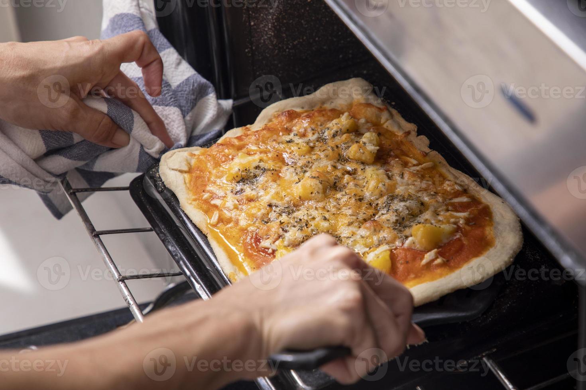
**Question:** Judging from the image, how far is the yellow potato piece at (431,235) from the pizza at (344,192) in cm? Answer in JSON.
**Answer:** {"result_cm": 10.2}

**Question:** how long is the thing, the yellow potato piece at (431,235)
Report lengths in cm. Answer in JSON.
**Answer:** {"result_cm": 3.7}

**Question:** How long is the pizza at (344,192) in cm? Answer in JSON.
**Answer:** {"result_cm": 34.3}

